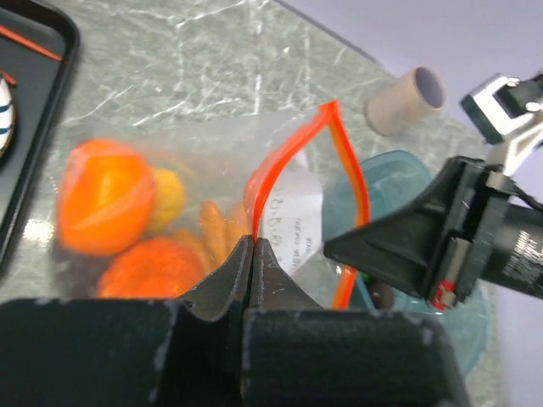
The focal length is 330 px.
Would you say the spot at (376, 299) or the spot at (367, 88) is farther from the camera? Tell me briefly.
The spot at (367, 88).
How far back from the spot at (275, 358) is the spot at (405, 296) along the optical axis (millimetres)? Tell me briefly.
Estimated 557mm.
Which of the spot at (82, 26) and the spot at (322, 156) is at the greater distance from the camera? Answer in a sentence.
The spot at (322, 156) is more distant.
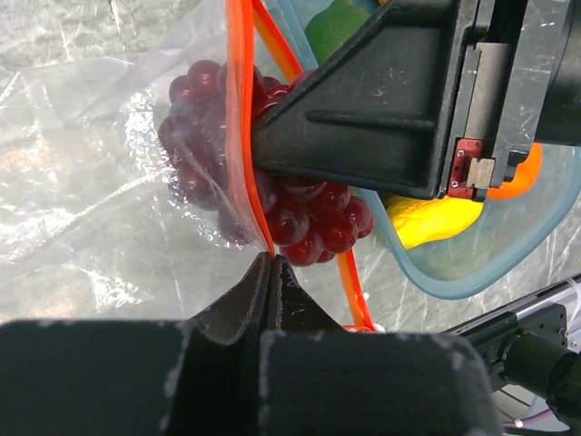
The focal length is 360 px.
Would you say the spot at (542, 422) or the spot at (30, 158) is farther from the camera? Tell me briefly.
The spot at (542, 422).
Which of the spot at (16, 177) and the spot at (278, 209) is at the greater distance from the camera? Answer in a sentence.
The spot at (16, 177) is more distant.
